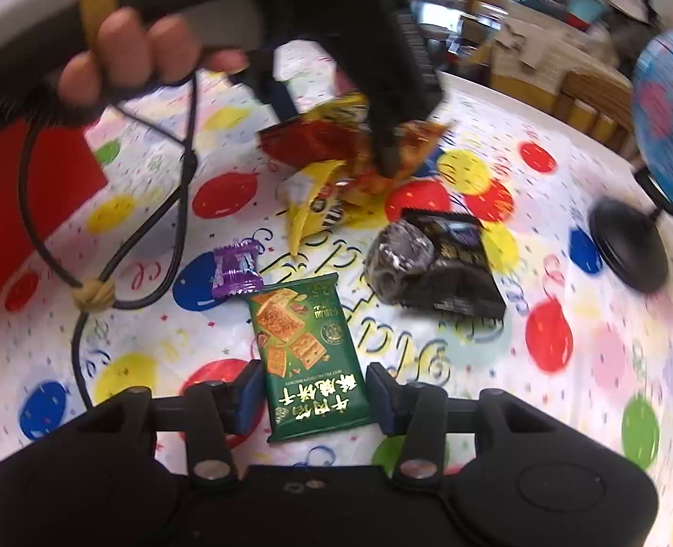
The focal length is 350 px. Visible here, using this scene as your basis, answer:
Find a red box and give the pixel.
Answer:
(5,221)

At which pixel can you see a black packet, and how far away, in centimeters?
(446, 268), 17.1 centimeters

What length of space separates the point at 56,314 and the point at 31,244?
0.086m

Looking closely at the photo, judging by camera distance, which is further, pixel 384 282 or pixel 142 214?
pixel 142 214

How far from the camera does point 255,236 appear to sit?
0.714 ft

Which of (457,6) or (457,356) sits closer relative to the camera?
(457,356)

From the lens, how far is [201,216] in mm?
228

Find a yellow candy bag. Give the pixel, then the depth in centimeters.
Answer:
(315, 202), 19.5 centimeters

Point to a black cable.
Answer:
(181, 222)

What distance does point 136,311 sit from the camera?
0.186m

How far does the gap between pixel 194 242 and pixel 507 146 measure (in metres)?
0.279

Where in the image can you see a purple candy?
(235, 268)

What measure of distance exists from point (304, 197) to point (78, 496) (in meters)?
0.179

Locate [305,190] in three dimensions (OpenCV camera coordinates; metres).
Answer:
(-0.018, -0.048, 0.195)

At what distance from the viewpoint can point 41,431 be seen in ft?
0.453

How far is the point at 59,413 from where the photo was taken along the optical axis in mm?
146

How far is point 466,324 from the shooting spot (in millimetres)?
185

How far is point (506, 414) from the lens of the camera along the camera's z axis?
7.9 cm

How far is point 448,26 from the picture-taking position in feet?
8.133

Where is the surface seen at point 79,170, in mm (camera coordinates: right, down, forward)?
(-209, -87, 222)

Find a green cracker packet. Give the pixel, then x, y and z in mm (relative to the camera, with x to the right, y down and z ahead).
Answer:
[308, 353], at (-12, 35, 150)

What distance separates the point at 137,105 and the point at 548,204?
1.440 ft

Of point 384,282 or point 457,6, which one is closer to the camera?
point 384,282
